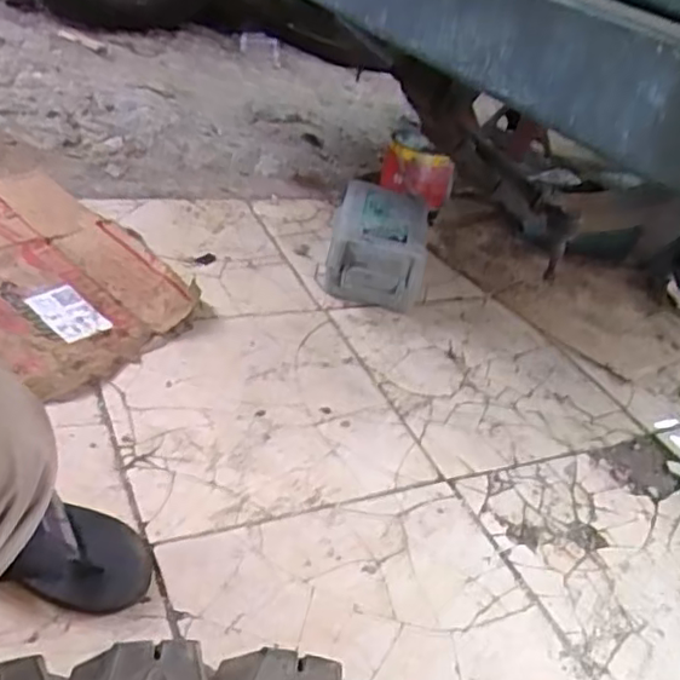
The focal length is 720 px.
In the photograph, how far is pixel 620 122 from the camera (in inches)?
19.85

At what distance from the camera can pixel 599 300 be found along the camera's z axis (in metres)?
1.268

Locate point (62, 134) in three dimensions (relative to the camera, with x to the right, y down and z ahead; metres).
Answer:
(-0.556, -0.410, 1.448)

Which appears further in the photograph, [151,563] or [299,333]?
[299,333]

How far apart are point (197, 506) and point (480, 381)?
47.5 cm

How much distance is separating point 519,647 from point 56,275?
820mm

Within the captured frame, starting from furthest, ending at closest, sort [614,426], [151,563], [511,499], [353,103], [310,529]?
[353,103], [614,426], [511,499], [310,529], [151,563]

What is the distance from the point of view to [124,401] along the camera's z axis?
937mm

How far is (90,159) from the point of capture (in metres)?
1.410

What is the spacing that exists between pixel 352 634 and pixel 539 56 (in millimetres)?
569

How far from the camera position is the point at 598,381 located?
1.132 metres

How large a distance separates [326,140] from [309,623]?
3.612 ft

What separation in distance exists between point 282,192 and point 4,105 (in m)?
0.629

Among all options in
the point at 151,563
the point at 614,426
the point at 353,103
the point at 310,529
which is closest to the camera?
the point at 151,563

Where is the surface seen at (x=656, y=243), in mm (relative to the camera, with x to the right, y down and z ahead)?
(584, -177, 1335)

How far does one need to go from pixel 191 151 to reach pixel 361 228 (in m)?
0.522

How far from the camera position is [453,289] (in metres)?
1.270

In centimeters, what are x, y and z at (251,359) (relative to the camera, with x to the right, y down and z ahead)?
(-12.9, 2.9, 105.3)

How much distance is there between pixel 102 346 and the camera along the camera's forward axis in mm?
1004

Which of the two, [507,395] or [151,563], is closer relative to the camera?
[151,563]

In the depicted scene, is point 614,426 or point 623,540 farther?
point 614,426

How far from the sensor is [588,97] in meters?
0.499

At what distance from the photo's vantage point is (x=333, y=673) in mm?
502
